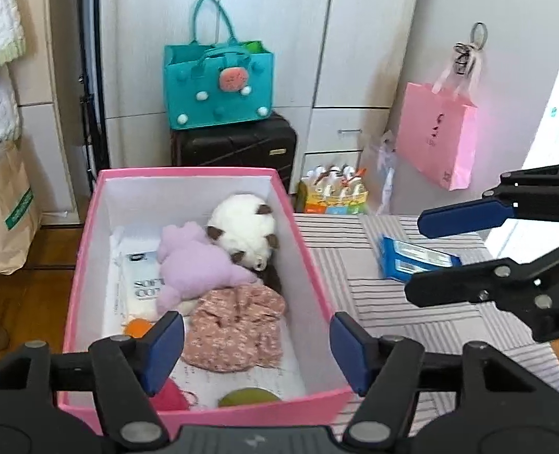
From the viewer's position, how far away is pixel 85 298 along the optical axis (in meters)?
0.30

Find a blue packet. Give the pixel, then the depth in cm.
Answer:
(413,260), 51.8 cm

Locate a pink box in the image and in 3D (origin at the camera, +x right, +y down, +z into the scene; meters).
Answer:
[84, 268], at (-0.169, 0.036, 0.309)

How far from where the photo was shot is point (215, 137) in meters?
1.02

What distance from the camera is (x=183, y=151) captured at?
39.58 inches

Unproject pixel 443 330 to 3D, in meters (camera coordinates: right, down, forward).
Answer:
(0.205, 0.127, 0.442)

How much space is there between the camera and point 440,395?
1.208 ft

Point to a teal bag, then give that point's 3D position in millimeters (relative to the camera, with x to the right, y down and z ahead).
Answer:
[220, 80], at (-147, -374, 938)

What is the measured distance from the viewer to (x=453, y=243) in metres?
0.58

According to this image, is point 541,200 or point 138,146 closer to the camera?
point 541,200

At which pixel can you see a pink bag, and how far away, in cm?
(439, 137), 108.9 cm

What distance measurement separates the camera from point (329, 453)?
5.3cm

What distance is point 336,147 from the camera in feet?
4.79

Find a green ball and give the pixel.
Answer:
[248, 398]

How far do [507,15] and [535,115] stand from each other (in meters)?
0.30

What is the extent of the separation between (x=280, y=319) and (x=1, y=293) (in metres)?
1.18

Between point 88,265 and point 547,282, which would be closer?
point 547,282

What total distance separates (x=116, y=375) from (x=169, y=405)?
0.810 feet

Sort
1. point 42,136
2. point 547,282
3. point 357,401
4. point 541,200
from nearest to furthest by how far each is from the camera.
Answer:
point 547,282
point 541,200
point 357,401
point 42,136

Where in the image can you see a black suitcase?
[235,148]

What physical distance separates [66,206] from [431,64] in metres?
1.42

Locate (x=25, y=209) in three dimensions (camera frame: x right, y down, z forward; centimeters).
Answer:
(-78.5, -5.5, 102.4)

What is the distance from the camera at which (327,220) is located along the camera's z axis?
579 mm
